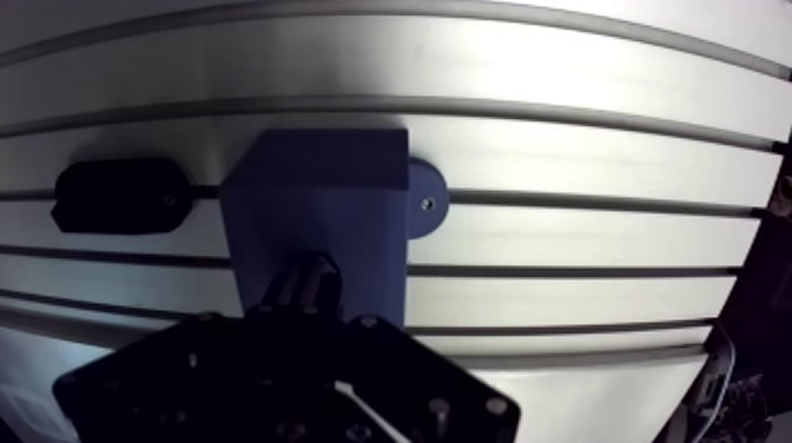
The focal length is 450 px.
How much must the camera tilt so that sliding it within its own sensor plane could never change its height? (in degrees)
30 degrees
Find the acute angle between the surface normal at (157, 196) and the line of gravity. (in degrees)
17 degrees
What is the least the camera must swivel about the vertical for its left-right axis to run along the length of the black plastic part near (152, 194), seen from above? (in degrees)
2 degrees
